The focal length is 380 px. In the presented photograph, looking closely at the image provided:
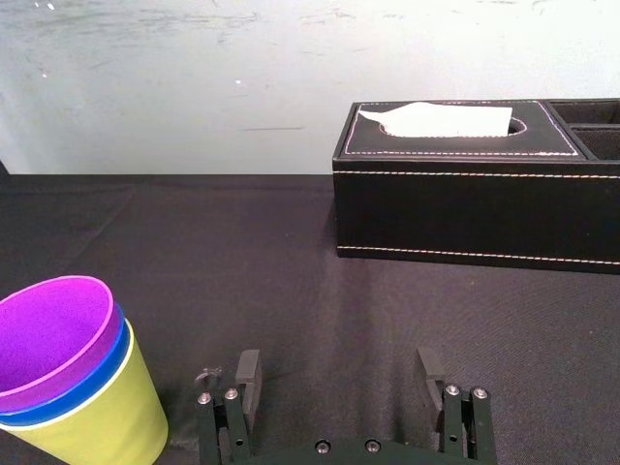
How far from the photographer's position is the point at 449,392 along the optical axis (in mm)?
148

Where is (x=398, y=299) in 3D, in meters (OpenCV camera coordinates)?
(0.066, 0.047, 0.296)

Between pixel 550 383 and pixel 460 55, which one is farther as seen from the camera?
pixel 460 55

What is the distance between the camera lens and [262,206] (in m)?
0.420

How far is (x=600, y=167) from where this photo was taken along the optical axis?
24.9 centimetres

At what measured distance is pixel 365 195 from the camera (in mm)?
297

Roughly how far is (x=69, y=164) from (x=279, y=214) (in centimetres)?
71.5

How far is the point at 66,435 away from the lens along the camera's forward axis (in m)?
0.159

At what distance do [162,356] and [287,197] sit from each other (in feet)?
0.720

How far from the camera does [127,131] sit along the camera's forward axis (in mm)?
786

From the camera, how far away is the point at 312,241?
36.4 cm

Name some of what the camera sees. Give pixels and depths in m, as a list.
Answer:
- black tissue box (476, 180): 0.272 m

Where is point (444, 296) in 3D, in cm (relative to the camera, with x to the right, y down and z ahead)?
(10.1, 4.5, 29.5)

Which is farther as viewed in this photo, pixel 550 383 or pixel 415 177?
pixel 415 177

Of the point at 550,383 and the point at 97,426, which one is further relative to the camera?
the point at 550,383

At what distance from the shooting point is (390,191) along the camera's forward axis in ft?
0.955

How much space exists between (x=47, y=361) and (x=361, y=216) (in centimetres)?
22.5

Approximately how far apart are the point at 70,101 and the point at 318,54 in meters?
0.522
